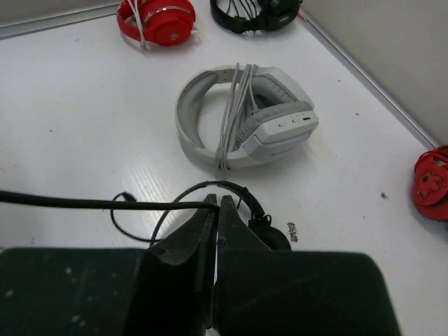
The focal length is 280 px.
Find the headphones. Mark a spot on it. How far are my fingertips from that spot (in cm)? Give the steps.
Where the fingertips would meet: pixel (219, 201), depth ≈ 14.9 cm
Headphones: pixel (164, 22), depth ≈ 47.2 cm
Forward = object depth − fingertip depth = 47.2 − 14.9 = 32.3 cm
Right of the fingertips ≈ -10.8 cm
Down from the fingertips ≈ -26.7 cm
Straight-line distance = √(forward² + right² + down²) = √(32.3² + (-10.8)² + (-26.7)²) = 43.3 cm
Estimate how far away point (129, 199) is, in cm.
37.9
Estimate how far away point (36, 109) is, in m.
0.429
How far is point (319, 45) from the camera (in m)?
0.590
